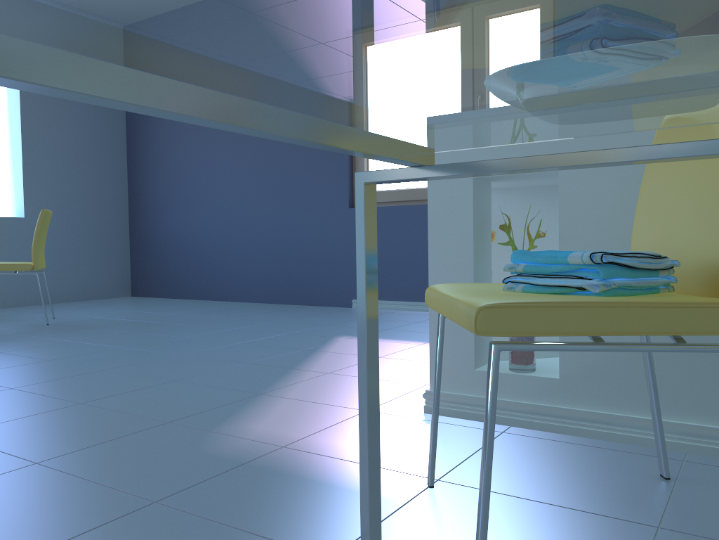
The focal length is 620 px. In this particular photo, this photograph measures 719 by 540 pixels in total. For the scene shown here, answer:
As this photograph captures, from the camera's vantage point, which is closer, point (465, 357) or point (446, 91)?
point (446, 91)

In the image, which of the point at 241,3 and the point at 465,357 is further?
the point at 465,357

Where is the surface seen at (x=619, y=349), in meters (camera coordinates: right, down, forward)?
(0.34, 0.10, 0.80)

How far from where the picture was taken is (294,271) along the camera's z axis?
4744mm

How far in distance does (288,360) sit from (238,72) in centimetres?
211

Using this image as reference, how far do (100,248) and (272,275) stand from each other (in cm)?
179

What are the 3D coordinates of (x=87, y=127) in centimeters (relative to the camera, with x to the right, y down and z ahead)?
(-238, -124, 544)

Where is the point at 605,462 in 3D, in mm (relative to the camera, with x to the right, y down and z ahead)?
(508, 396, 1286)

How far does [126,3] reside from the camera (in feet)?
1.01

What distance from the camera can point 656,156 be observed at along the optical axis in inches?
24.9

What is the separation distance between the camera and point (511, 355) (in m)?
1.57

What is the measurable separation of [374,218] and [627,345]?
369 millimetres

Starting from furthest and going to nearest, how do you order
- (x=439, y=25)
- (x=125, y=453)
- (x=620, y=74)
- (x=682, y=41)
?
(x=125, y=453) > (x=620, y=74) > (x=682, y=41) > (x=439, y=25)

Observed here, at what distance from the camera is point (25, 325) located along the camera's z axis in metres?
3.73

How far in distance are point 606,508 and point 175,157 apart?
5.00 m

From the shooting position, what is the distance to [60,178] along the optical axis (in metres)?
5.24

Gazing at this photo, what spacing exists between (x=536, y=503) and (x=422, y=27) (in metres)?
0.96

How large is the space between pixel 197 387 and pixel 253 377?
0.70 feet

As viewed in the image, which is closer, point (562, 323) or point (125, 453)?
point (562, 323)

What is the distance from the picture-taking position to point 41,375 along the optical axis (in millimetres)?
2254

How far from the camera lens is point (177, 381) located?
6.97 ft

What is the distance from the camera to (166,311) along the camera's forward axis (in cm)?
446

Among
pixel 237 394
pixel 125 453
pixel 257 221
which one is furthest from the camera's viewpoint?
pixel 257 221
